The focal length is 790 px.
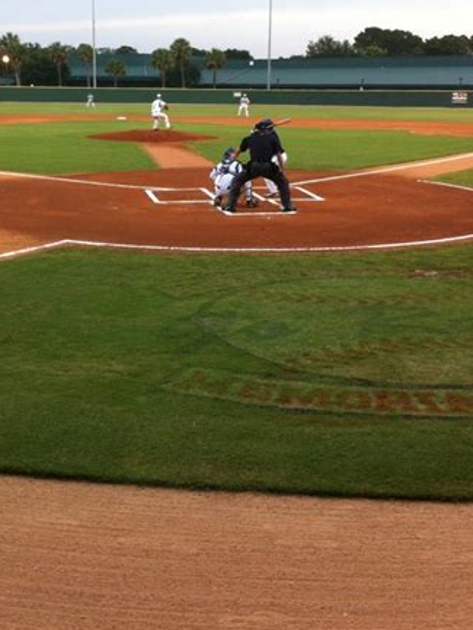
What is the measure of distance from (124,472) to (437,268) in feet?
22.1

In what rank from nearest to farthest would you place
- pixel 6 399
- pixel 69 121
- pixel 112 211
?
pixel 6 399, pixel 112 211, pixel 69 121

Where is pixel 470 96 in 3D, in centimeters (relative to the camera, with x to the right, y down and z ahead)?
(1965, -1831, 6600)

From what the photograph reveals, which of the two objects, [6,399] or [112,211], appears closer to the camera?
[6,399]

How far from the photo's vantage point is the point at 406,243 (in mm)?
12475

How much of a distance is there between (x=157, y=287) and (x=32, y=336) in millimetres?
2242

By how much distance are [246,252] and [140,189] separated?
695 cm

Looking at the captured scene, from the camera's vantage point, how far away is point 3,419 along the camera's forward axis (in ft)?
19.2

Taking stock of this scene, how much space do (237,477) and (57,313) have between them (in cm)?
390

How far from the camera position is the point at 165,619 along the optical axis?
389 cm

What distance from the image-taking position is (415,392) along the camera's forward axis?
658 cm

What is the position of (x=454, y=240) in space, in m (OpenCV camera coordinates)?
(3.46, -1.18, 12.62)

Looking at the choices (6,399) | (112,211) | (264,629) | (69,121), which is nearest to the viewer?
(264,629)

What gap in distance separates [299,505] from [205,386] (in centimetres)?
184

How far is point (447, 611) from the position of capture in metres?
4.03

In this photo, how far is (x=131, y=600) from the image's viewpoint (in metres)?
4.03

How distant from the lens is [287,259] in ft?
36.9

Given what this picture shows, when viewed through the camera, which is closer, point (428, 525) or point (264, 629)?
point (264, 629)

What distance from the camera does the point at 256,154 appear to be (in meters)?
14.2

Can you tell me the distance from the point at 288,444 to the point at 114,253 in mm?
6371

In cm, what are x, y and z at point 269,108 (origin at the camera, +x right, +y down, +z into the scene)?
(284, -1744, 6580)

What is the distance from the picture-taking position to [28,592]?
4048mm

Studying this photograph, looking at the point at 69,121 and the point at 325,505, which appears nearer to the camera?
the point at 325,505
